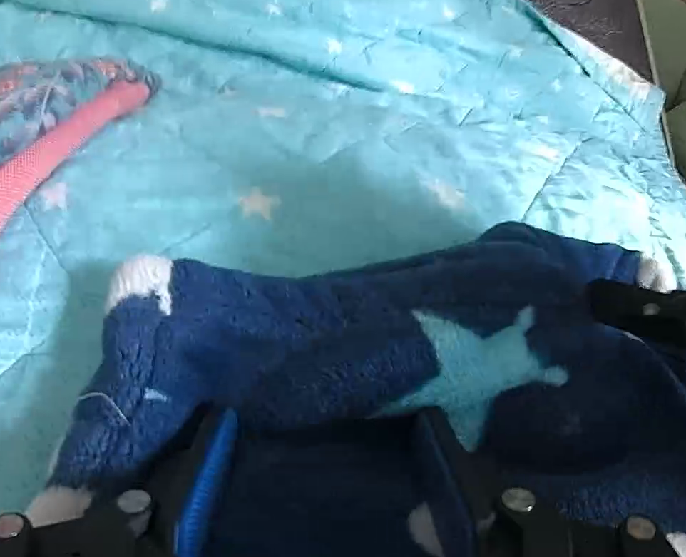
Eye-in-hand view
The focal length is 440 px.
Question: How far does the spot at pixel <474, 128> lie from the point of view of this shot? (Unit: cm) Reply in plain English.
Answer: The estimated depth of the spot at pixel <474, 128> from the camera is 32.0 cm.

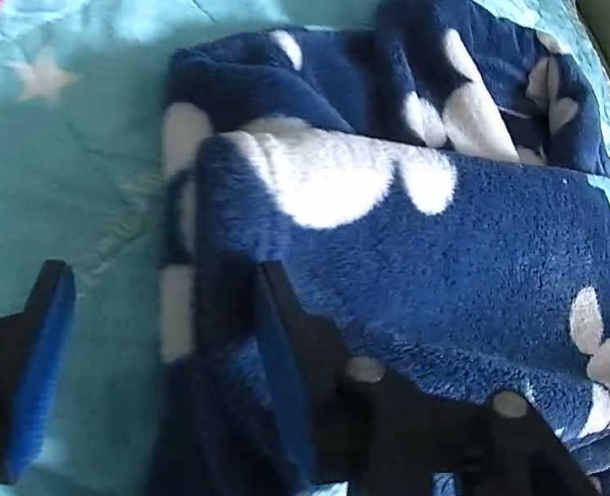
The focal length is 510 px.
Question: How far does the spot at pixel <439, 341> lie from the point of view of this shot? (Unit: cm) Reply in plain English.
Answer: The estimated depth of the spot at pixel <439, 341> from the camera is 15.5 cm.

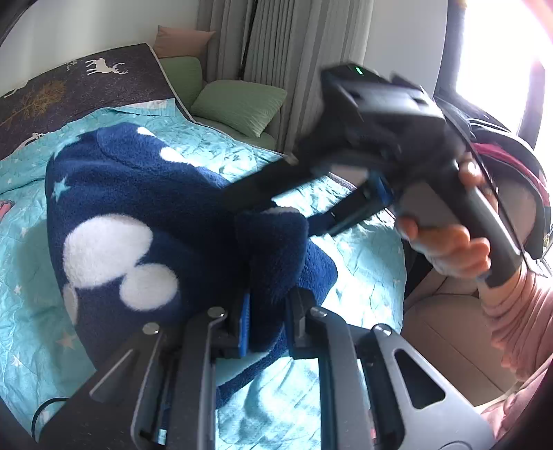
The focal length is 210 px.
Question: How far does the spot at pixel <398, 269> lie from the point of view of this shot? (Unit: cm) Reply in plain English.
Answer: The estimated depth of the spot at pixel <398, 269> from the camera is 43.7 cm.

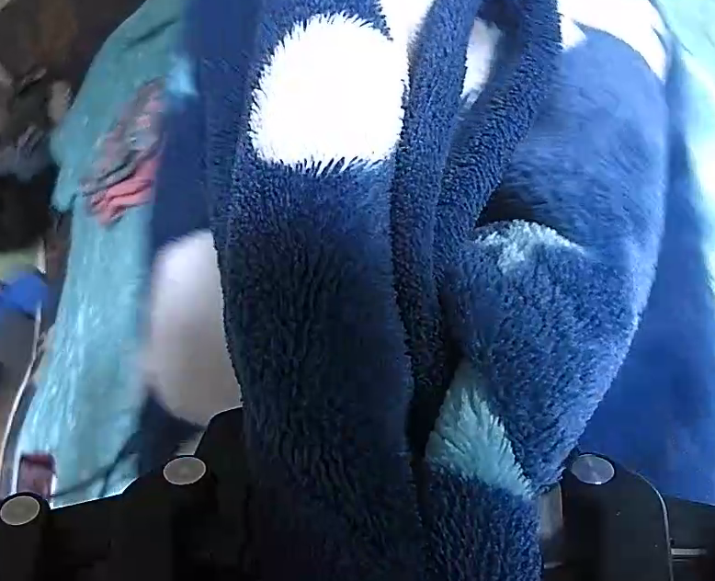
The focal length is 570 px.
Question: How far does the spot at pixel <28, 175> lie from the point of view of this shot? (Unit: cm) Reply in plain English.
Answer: The estimated depth of the spot at pixel <28, 175> from the camera is 128.9 cm.

